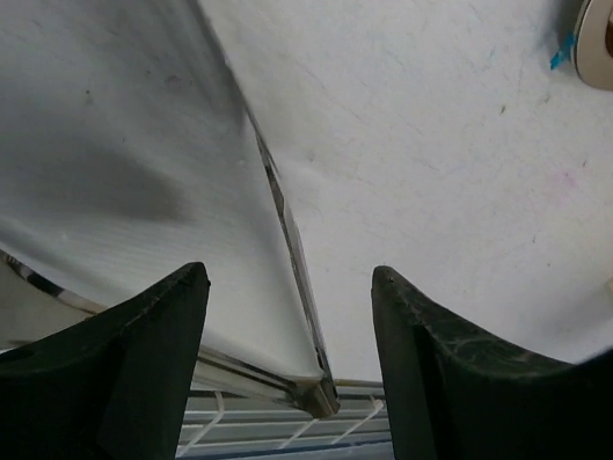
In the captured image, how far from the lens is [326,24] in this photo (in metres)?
0.12

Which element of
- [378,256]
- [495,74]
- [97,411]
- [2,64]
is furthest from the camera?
[378,256]

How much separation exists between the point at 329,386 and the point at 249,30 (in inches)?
9.80

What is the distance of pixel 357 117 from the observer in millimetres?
153

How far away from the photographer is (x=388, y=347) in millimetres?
116

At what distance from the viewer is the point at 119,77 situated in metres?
0.12

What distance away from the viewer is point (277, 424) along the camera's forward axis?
34.7 cm

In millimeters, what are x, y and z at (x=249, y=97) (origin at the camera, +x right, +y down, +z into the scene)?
(-17, -39, 134)

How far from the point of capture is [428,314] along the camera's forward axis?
0.326 feet

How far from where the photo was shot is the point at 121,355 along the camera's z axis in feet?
0.27

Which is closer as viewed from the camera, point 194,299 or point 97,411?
point 97,411

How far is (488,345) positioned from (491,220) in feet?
0.55

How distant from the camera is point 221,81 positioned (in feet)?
0.42

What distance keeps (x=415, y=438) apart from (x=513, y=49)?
133 mm

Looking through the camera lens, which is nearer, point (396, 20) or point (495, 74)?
point (396, 20)

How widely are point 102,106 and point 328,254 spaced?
116 mm

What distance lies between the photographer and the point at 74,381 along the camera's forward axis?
0.07 m

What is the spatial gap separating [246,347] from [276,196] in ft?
0.35

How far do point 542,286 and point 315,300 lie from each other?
0.19m

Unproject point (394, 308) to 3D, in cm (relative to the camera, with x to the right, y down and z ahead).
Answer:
(2.1, 1.9, 10.8)

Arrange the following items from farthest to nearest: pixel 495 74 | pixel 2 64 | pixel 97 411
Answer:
pixel 495 74
pixel 2 64
pixel 97 411

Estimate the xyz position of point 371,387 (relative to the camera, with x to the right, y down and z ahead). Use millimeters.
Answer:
(52, 125, 363)

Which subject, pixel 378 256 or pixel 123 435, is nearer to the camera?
pixel 123 435
